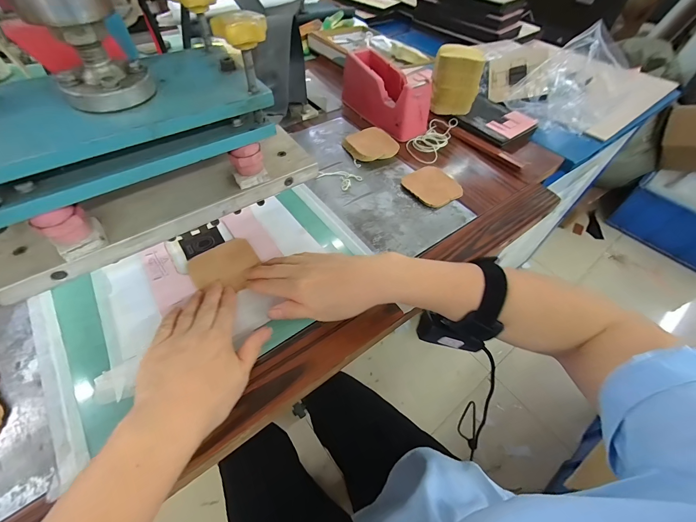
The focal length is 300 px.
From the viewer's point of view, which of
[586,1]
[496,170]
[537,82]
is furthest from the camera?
[586,1]

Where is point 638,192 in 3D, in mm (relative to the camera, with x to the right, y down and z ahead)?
(1523, -360, 1573)

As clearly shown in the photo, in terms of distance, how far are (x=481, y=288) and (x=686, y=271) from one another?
7.345 ft

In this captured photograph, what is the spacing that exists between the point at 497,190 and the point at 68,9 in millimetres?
517

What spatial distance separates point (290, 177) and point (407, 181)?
0.710 ft

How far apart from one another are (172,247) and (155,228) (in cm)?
13.2

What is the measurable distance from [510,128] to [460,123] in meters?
0.092

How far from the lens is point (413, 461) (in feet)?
1.529

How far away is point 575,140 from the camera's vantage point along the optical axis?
56.9cm

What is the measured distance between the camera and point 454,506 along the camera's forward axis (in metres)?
0.382

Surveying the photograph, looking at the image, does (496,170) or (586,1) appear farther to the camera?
(586,1)

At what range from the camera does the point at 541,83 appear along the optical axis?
22.30 inches

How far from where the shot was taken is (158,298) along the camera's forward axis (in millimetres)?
352

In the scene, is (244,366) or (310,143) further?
(310,143)

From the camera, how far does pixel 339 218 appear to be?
437mm

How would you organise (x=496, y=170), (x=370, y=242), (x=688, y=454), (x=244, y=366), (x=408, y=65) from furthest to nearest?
(x=408, y=65)
(x=496, y=170)
(x=370, y=242)
(x=244, y=366)
(x=688, y=454)

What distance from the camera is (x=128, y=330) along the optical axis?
1.094ft

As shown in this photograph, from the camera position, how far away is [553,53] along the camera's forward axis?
22.33 inches

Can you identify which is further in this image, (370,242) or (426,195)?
(426,195)

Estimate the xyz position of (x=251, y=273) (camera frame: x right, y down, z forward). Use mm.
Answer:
(-117, 15, 365)

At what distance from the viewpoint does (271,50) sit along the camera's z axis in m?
0.447

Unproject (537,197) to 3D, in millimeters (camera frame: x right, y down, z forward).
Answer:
(302, -102, 481)

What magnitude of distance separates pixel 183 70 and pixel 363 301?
10.58 inches
